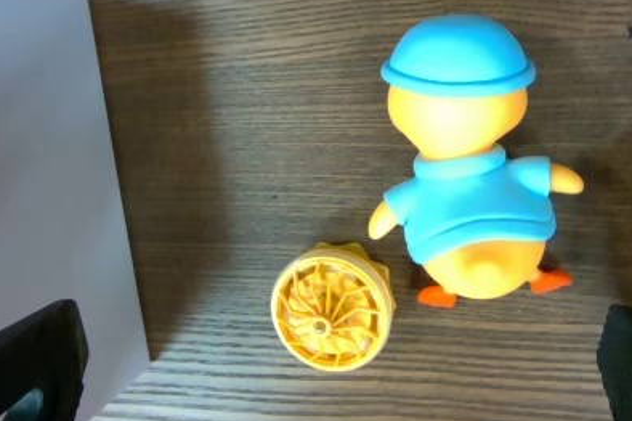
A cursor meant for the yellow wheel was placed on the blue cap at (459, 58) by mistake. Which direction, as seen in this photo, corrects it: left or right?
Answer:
Left.
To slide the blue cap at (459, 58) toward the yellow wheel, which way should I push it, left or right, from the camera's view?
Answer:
Left.
